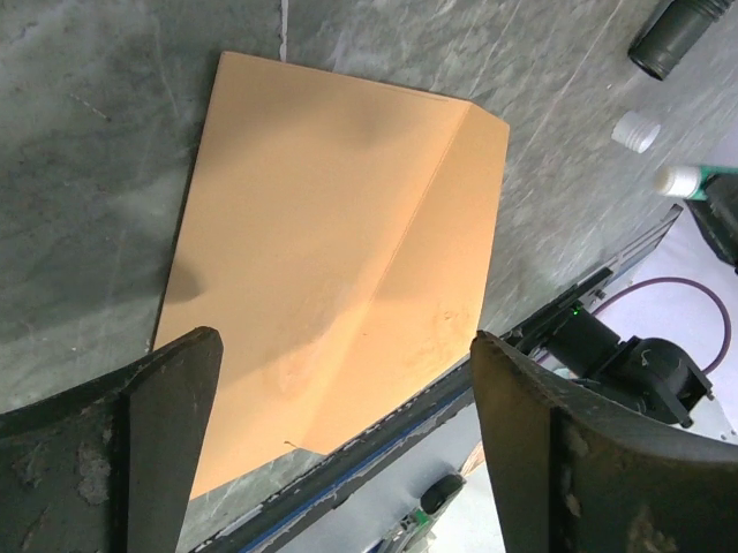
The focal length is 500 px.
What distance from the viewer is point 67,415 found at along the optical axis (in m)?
0.081

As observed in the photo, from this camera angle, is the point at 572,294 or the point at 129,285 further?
the point at 572,294

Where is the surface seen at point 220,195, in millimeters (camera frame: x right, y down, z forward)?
(-42, -23, 142)

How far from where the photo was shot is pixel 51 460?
2.73 inches

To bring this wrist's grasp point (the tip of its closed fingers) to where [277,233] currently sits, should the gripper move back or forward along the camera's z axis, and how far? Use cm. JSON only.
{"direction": "forward", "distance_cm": 1.8}

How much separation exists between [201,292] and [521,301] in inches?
13.35

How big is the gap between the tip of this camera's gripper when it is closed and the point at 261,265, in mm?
44

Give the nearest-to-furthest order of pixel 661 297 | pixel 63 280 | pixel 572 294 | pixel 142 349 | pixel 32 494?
pixel 32 494 → pixel 63 280 → pixel 142 349 → pixel 572 294 → pixel 661 297

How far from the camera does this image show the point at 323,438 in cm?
29.5

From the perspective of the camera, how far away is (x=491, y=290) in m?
0.366

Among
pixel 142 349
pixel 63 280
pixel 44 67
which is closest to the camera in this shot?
pixel 44 67

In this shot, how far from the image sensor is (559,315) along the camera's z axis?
534 millimetres

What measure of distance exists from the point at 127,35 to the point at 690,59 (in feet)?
1.179

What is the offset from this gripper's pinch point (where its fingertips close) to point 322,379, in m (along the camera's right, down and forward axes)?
(-0.017, 0.037, 0.116)

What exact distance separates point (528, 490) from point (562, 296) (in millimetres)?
465

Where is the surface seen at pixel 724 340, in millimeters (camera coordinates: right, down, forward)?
(509, 92, 709)

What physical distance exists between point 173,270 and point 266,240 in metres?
0.032

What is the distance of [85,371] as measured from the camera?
15.2 cm

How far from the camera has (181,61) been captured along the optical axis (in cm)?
11.2

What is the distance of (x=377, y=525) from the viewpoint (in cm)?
70.0

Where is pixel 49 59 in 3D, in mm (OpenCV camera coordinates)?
(-62, -42, 94)

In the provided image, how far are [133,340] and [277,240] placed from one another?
0.184ft

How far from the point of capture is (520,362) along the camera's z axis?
0.111m

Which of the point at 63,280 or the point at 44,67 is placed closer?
the point at 44,67

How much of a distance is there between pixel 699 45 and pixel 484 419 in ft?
1.070

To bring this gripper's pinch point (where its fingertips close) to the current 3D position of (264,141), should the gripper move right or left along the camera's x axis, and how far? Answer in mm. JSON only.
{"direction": "left", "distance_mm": 22}

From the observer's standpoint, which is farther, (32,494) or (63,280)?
(63,280)
